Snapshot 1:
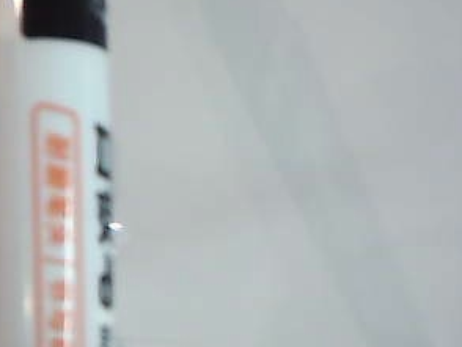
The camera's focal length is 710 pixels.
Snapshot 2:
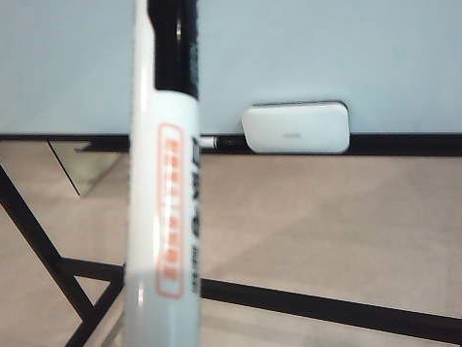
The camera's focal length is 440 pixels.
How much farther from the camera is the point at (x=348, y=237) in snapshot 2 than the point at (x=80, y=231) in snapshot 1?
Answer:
127.5 centimetres
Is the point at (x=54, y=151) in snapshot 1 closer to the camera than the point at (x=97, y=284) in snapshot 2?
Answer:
yes
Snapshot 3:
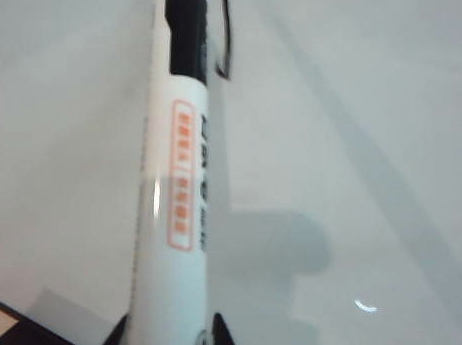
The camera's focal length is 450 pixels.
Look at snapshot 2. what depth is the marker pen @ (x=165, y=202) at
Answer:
8.3 centimetres
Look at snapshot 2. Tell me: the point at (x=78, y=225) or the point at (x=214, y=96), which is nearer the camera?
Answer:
the point at (x=214, y=96)
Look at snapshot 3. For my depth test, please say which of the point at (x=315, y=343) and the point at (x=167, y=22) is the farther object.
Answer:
the point at (x=315, y=343)
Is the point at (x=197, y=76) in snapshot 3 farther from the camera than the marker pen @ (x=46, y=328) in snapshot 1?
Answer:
yes
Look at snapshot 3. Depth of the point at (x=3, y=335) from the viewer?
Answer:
45.8 centimetres
